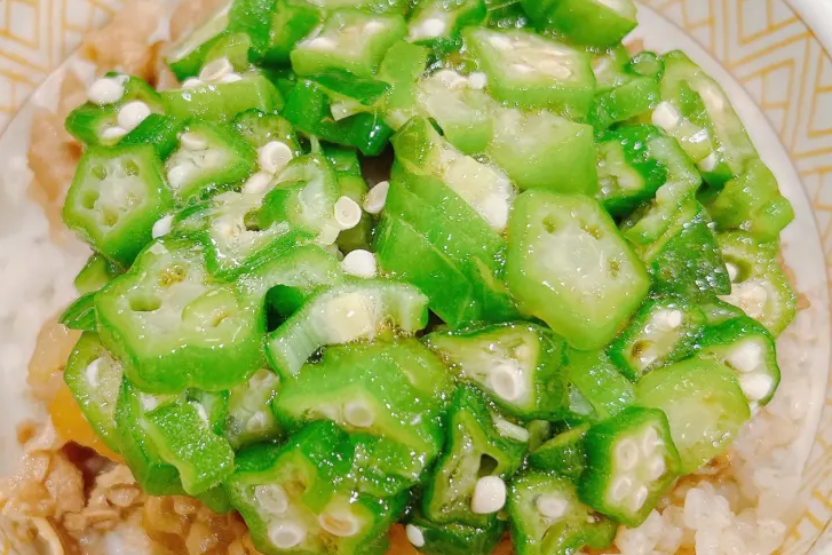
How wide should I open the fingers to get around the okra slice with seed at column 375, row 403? 20 millimeters, roughly.
